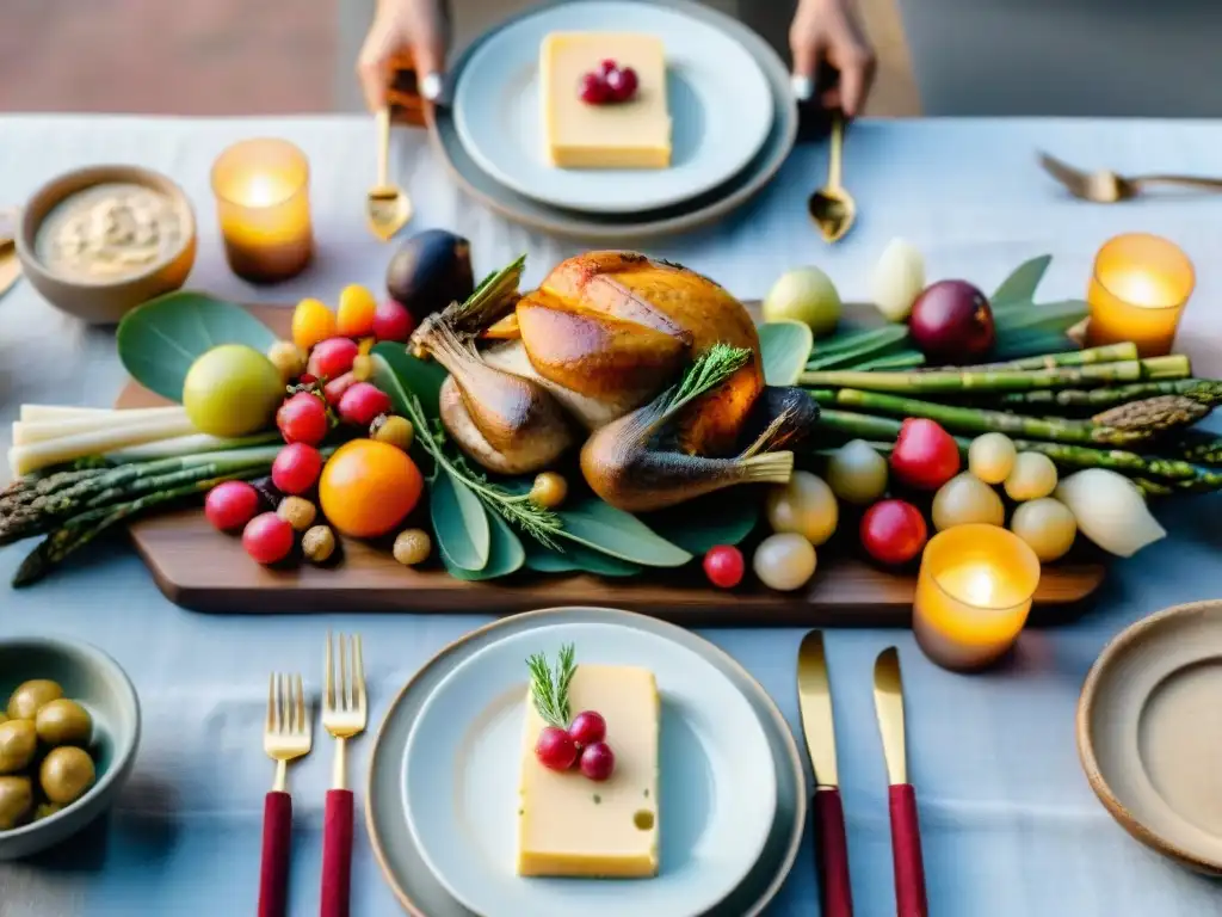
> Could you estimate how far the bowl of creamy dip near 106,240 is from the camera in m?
I'd say 1.33 m.
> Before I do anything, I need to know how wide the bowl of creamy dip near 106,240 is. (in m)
The bowl of creamy dip near 106,240: about 0.12 m.
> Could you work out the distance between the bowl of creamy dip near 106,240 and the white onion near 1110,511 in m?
Roughly 0.69 m in a straight line.
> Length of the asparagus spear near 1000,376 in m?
0.26 m, roughly.
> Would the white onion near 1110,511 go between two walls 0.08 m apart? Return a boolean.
true
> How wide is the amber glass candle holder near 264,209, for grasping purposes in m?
Something like 0.06 m.
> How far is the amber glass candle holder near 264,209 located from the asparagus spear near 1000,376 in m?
Around 0.51 m, point to point.
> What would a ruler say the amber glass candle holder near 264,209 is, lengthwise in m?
0.10 m, roughly.
